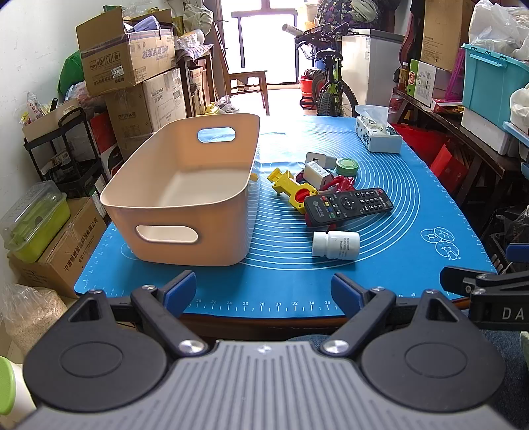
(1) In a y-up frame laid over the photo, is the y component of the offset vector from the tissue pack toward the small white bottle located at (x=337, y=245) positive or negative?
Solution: negative
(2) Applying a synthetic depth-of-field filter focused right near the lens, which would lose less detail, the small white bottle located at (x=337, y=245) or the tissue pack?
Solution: the small white bottle
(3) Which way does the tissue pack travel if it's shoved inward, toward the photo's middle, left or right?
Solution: left
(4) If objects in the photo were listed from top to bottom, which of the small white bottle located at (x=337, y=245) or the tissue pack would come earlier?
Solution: the tissue pack
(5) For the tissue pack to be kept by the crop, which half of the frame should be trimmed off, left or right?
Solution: left
